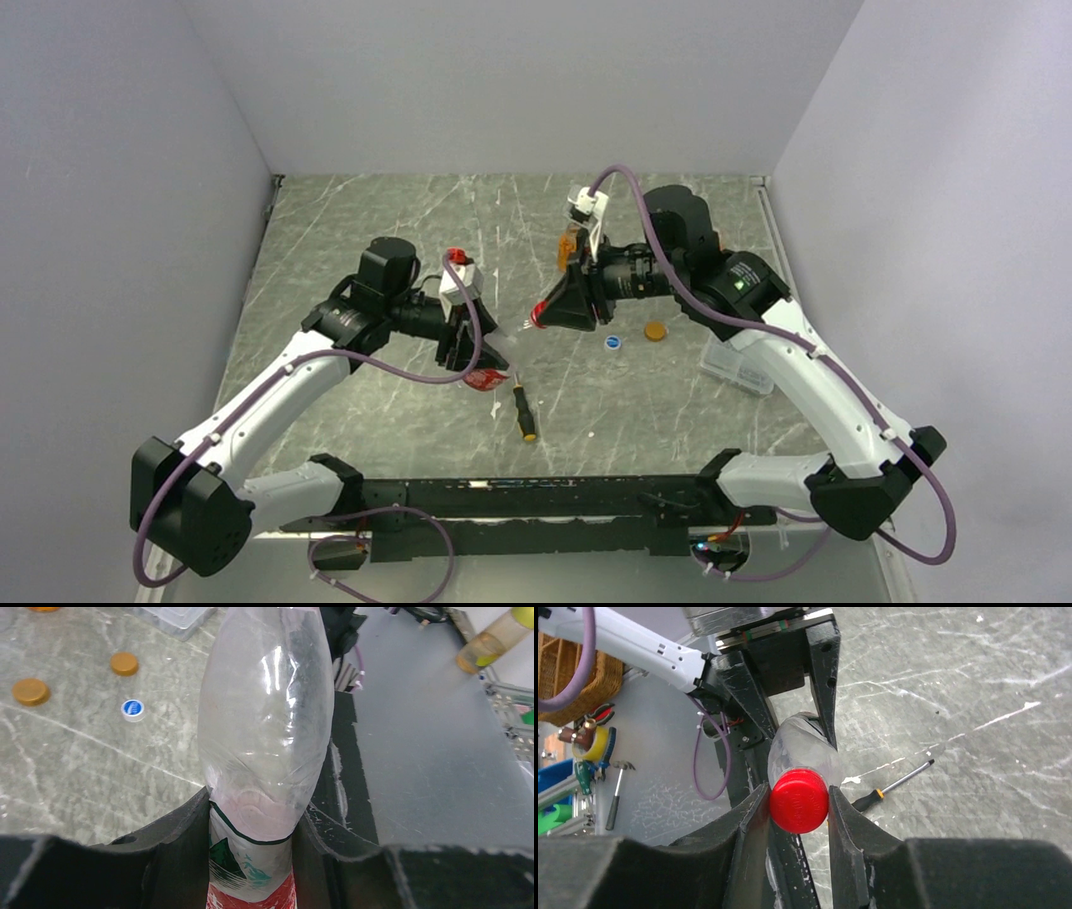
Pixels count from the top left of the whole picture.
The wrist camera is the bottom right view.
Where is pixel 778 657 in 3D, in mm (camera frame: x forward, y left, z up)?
(202, 23, 74)

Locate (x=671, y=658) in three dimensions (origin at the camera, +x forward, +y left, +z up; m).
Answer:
(0.423, 0.216, 0.153)

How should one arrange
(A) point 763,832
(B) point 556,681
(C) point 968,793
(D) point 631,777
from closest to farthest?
1. (A) point 763,832
2. (C) point 968,793
3. (D) point 631,777
4. (B) point 556,681

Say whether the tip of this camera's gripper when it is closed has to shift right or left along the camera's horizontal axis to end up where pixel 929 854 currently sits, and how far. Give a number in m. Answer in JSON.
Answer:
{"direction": "right", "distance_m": 0.020}

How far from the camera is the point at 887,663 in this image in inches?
20.18

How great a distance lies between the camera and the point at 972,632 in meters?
0.472

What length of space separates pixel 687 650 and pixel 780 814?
0.406 metres

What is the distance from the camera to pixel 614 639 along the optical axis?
37.7 centimetres

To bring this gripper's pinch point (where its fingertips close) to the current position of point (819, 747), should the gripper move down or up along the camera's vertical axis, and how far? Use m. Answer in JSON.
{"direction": "up", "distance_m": 0.026}

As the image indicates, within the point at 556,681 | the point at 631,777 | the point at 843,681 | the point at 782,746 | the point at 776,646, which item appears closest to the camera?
the point at 776,646

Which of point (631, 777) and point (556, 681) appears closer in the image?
point (631, 777)

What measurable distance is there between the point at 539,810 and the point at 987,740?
42.94 inches

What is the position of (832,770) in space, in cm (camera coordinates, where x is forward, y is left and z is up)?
(20.5, -1.7, -1.1)

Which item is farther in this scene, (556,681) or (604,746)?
(556,681)

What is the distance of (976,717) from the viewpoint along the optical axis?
0.436 meters

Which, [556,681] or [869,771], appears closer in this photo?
[869,771]

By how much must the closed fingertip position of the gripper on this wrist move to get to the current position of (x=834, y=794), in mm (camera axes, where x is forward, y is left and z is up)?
(-23, -17, 1)

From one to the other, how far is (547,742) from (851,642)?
2.671 meters

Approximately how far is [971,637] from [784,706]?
363 mm

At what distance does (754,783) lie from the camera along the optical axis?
1.764 ft

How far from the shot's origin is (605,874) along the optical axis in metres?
0.034

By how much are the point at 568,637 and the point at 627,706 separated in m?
0.428

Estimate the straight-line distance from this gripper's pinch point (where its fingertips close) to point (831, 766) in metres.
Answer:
0.059

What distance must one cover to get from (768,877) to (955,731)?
0.402 metres

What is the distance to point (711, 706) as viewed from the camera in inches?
19.78

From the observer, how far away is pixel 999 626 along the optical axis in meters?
0.459

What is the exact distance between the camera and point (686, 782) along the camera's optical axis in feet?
1.971
